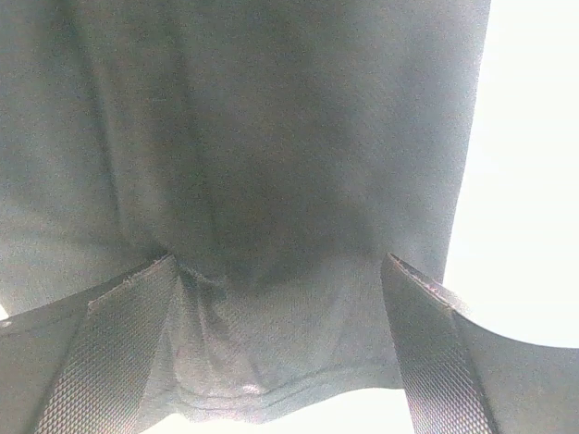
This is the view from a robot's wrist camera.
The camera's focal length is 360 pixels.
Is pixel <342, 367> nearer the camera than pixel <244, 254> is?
No.
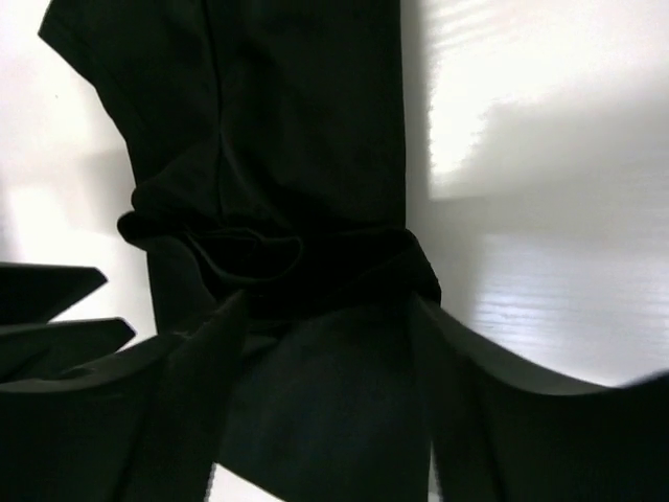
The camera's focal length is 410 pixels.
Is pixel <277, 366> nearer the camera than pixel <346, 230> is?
No.
